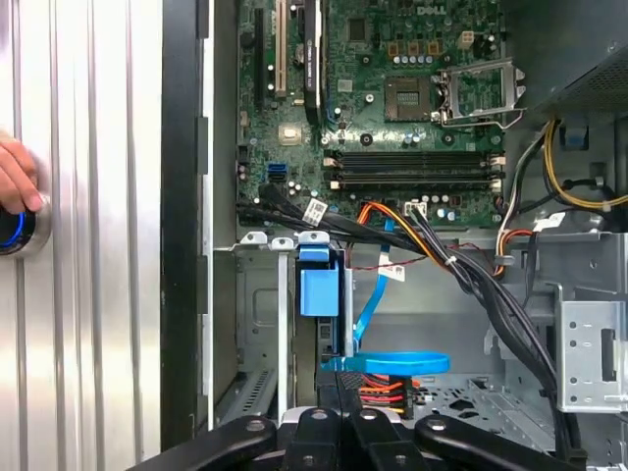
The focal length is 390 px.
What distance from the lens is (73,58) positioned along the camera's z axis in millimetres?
396

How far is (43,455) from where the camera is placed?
0.392m

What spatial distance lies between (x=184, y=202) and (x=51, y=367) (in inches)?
12.16

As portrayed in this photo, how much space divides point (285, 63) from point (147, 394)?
349 millimetres

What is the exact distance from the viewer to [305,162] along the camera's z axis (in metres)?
0.364

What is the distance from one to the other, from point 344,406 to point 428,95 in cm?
31.2

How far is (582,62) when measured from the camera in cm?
25.6

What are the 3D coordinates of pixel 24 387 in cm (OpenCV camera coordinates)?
(-29.4, 15.1, 39.3)

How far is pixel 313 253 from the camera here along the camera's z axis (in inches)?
8.53

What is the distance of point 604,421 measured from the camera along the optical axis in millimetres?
225

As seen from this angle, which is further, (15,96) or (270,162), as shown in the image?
(15,96)

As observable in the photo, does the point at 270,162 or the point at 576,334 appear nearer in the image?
the point at 576,334

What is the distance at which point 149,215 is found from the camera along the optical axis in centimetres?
39.1

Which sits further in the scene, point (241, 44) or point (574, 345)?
point (241, 44)

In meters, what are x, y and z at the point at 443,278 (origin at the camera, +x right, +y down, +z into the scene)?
(0.127, 0.037, 0.376)

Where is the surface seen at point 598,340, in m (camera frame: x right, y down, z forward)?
(0.156, 0.055, 0.210)

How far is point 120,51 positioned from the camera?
1.294ft

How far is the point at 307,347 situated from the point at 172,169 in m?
0.125

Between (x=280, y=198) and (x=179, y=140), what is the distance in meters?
0.110

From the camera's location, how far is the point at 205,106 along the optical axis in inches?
8.47

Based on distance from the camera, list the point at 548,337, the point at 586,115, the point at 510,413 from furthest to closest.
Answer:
the point at 548,337 → the point at 586,115 → the point at 510,413

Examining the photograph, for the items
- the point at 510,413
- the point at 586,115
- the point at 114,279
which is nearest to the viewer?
the point at 510,413

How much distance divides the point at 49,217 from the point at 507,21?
486 mm
